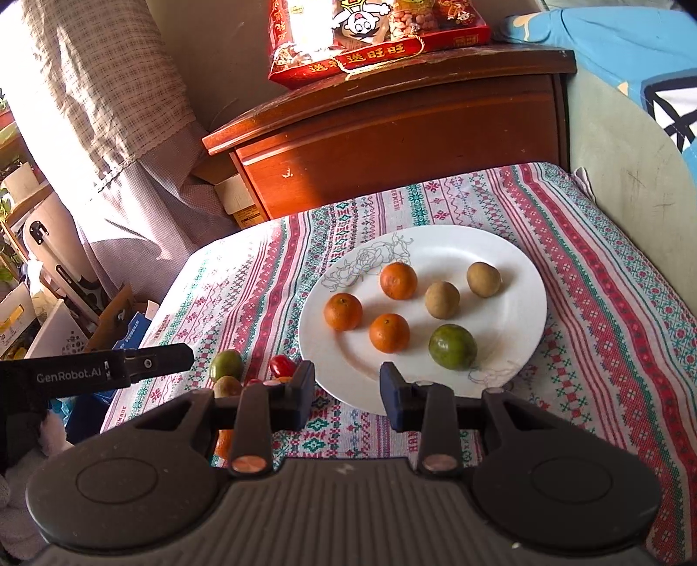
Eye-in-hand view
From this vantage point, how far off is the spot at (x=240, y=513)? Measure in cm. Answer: about 4.2 centimeters
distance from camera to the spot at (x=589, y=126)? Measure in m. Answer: about 0.256 meters
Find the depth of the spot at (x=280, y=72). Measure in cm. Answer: about 48.6 centimeters
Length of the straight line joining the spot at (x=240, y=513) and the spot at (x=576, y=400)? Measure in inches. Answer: about 8.0 inches
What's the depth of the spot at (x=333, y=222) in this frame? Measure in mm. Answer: about 411 millimeters
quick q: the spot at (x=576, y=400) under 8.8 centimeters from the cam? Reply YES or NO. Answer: NO
